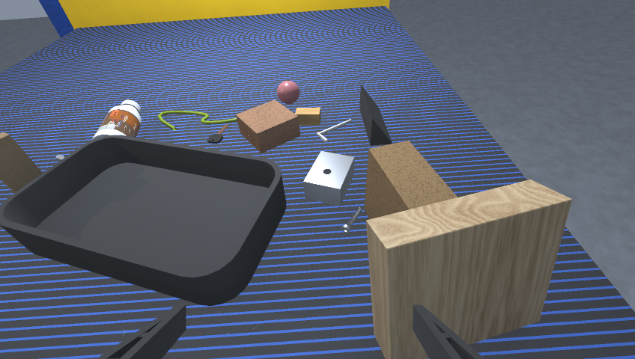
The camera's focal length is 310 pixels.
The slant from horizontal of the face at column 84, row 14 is 90 deg.
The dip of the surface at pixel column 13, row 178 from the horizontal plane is 90 deg.
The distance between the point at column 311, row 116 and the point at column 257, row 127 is 94 mm.
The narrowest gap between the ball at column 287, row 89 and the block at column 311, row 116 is 36 mm.
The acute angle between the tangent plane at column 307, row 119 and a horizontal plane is 90 deg.
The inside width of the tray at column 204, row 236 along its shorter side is 146 mm.
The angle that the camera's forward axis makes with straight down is 48 deg.
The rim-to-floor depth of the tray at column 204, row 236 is 43 mm.
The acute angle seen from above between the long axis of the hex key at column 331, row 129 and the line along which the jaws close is 34 deg.
